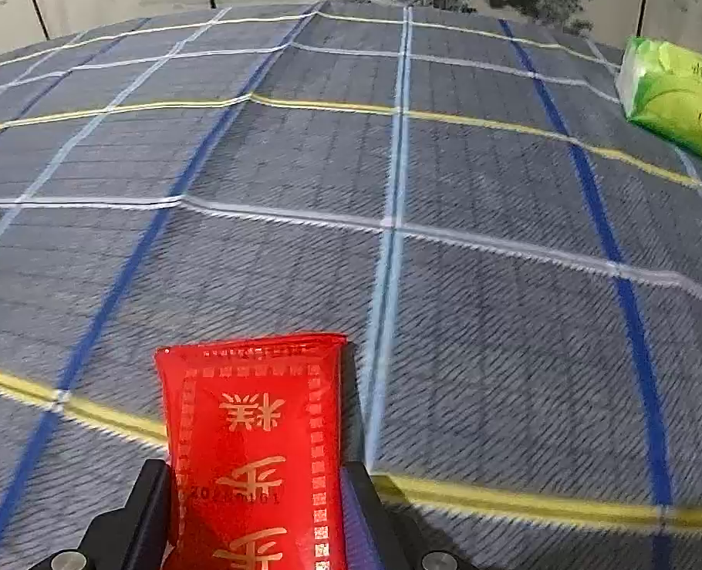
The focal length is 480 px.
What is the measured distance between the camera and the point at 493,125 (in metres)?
0.270

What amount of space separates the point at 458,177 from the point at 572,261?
0.228 ft

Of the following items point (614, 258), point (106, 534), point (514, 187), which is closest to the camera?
point (106, 534)

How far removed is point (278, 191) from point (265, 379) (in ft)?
0.364

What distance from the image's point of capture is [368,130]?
10.14 inches

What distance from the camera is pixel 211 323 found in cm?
16.4

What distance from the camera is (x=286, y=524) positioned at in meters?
0.105

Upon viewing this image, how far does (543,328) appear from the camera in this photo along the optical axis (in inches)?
6.55

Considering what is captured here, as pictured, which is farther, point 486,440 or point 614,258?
point 614,258

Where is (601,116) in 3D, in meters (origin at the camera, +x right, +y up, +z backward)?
(0.187, 0.125, -0.298)

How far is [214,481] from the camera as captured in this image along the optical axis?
0.362ft

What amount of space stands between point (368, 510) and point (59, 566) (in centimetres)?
6.4

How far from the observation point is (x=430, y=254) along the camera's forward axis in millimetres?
190

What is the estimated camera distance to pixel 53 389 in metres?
0.142

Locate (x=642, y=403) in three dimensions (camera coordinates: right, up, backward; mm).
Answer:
(108, -37, -145)

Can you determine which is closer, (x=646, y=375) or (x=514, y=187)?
(x=646, y=375)

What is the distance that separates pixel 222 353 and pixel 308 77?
24.3 cm

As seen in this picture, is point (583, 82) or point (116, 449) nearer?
point (116, 449)

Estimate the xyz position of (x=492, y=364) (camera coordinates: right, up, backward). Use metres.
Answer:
(0.049, -0.025, -0.155)

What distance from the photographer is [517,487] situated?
0.125 m

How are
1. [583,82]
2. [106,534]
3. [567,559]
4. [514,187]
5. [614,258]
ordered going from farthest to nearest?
[583,82] → [514,187] → [614,258] → [567,559] → [106,534]

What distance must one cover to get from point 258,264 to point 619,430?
14.8cm

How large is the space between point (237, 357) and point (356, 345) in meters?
0.041
